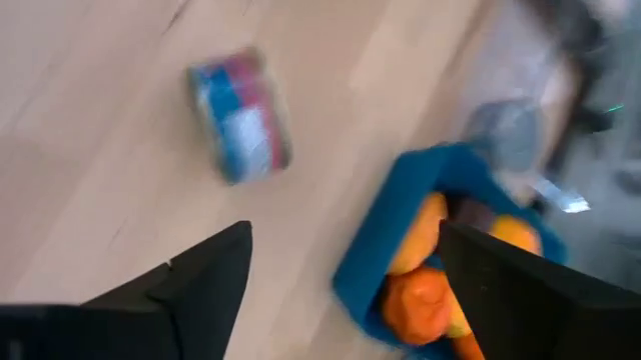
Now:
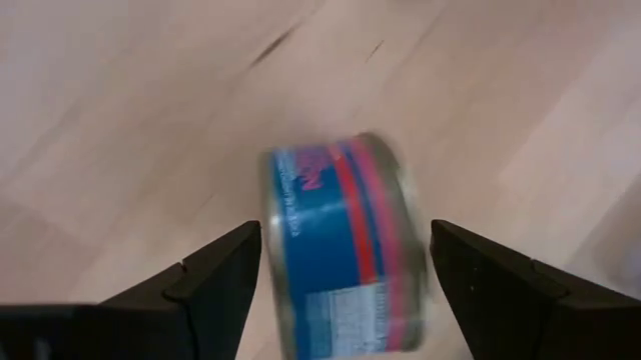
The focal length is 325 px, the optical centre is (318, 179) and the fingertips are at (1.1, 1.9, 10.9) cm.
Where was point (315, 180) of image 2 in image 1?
[220, 74]
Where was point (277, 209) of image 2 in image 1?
[204, 88]
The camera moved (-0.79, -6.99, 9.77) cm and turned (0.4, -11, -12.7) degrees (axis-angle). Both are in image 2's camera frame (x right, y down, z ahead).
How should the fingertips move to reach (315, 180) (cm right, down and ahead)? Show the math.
In image 1: (220, 74)
Lens distortion: small
Without the rotation = (220, 74) rotated by (-0.4, 11, 12.7) degrees = (309, 68)
Shift in y = 68 − 180 = -112 px
Pixels from centre = 68 − 179 = -111 px
Depth = (focal length × move down − pixels from centre × move ahead) ÷ shift = (325 × (-6.99) − (-111) × 9.77) ÷ (-112) = (-2271.75 − (-1084.47)) ÷ (-112) = -1187.28 ÷ (-112) = 10.6 cm
Right of the camera = (x − centre x) × depth ÷ focal length = (315 − 318) × 10.6 ÷ 325 = -0.1 cm
Down from the camera = (y − centre y) × depth ÷ focal length = (180 − 179) × 10.6 ÷ 325 = 0.0 cm
Offset = (right, down, depth) − fingertips = (-0.1, 0.0, 10.6) − (1.1, 1.9, 10.9) = (-1.2, -1.9, -0.3) cm
Would the fingertips close on that exact spot? no
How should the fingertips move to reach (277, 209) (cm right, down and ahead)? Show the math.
In image 1: (204, 88)
Lens distortion: small
Without the rotation = (204, 88) rotated by (-0.4, 11, 12.7) degrees = (291, 79)
Shift in y = 79 − 209 = -130 px
Pixels from centre = 79 − 179 = -100 px
Depth = (focal length × move down − pixels from centre × move ahead) ÷ shift = (325 × (-6.99) − (-100) × 9.77) ÷ (-130) = (-2271.75 − (-977)) ÷ (-130) = -1294.75 ÷ (-130) = 10.0 cm
Right of the camera = (x − centre x) × depth ÷ focal length = (277 − 318) × 10.0 ÷ 325 = -1.3 cm
Down from the camera = (y − centre y) × depth ÷ focal length = (209 − 179) × 10.0 ÷ 325 = 0.9 cm
Offset = (right, down, depth) − fingertips = (-1.3, 0.9, 10.0) − (1.1, 1.9, 10.9) = (-2.4, -1.0, -0.9) cm
Would the fingertips close on that exact spot? maybe
